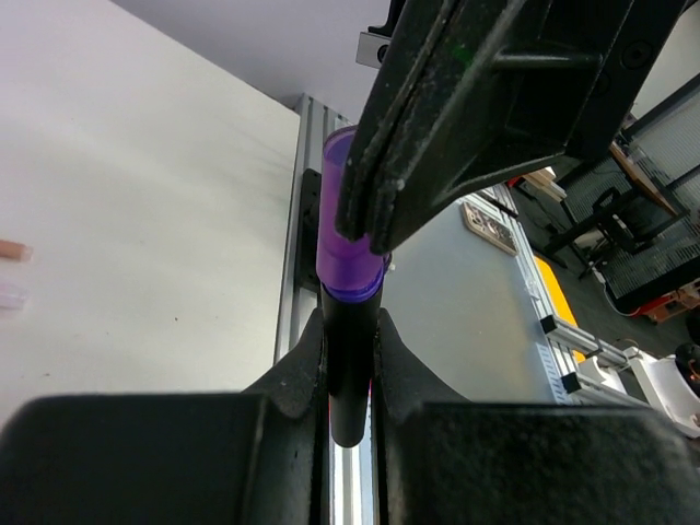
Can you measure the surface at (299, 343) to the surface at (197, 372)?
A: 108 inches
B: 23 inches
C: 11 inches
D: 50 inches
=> C
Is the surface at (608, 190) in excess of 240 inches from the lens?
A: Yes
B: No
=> B
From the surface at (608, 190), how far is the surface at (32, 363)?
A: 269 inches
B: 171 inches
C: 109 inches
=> B
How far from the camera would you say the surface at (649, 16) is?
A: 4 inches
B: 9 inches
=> A
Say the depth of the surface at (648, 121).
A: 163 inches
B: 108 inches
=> A
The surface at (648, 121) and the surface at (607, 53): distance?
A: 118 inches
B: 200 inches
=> B
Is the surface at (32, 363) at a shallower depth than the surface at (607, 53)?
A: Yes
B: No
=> B
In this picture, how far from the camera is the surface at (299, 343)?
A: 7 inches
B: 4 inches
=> B
